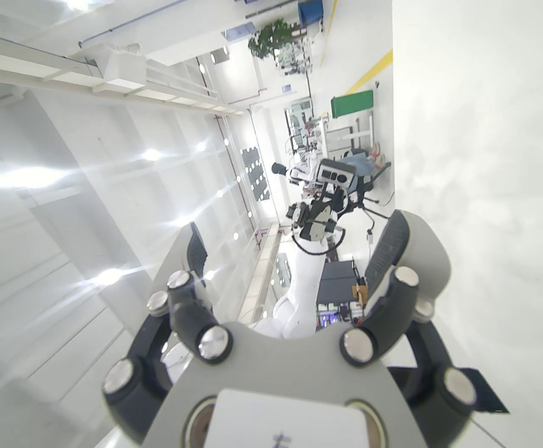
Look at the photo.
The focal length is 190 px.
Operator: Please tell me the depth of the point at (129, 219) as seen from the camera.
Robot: 459.8cm
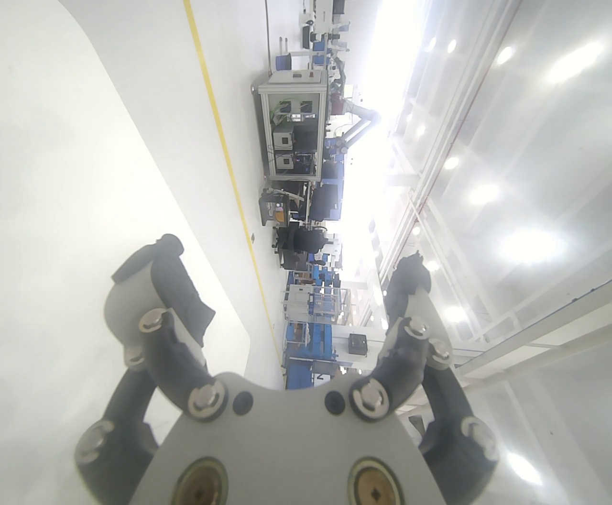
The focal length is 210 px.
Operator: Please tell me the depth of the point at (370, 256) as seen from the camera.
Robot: 684.8cm
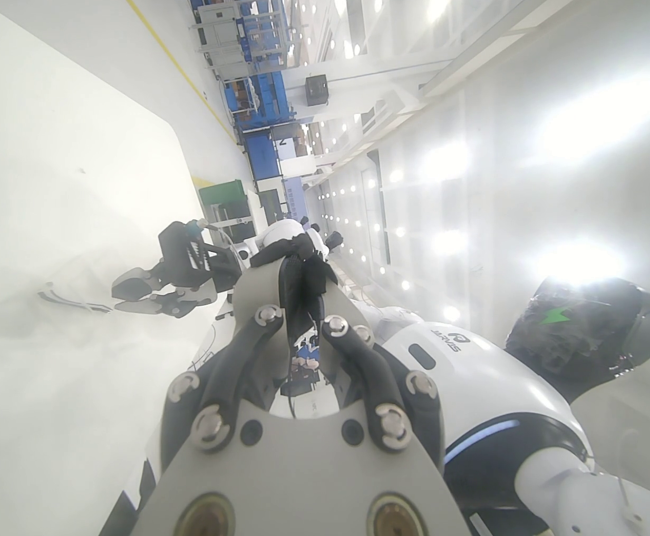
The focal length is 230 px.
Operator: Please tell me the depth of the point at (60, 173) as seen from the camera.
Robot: 29.5cm
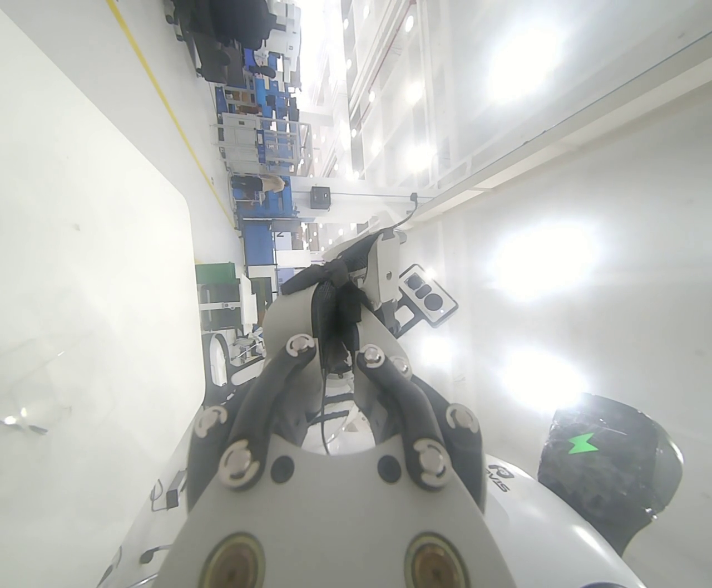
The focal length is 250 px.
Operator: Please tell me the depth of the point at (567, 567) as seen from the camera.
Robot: 29.5cm
